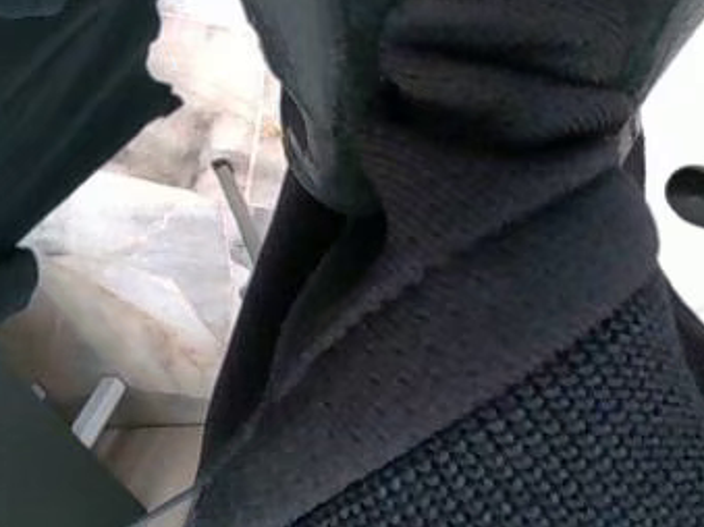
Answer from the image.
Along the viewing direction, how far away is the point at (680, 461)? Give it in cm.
About 6.7 centimeters
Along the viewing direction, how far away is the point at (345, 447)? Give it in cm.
About 6.6 centimeters
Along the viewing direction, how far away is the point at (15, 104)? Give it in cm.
About 69.9 centimeters
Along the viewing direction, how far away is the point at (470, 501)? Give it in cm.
About 6.3 centimeters
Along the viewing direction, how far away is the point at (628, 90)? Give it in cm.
About 6.2 centimeters
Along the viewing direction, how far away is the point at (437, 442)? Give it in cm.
About 6.4 centimeters
